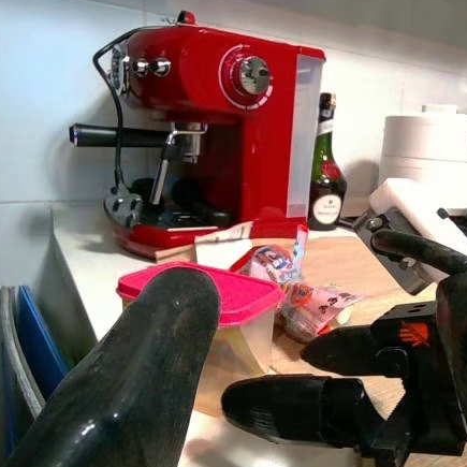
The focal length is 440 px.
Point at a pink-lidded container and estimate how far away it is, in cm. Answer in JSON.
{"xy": [249, 300], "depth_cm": 24.9}
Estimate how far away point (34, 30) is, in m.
0.58
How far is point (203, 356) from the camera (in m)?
0.09
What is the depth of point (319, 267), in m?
0.55
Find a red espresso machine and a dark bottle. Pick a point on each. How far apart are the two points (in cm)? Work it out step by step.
Red espresso machine: pixel (235, 96), depth ≈ 52.0 cm
Dark bottle: pixel (329, 184), depth ≈ 76.3 cm
Offset across the image ≈ 15.0 cm
Depth offset = 76.3 - 52.0 = 24.3 cm
Distance = √(offset across the image² + depth offset²) = √(15.0² + 24.3²) = 28.6 cm
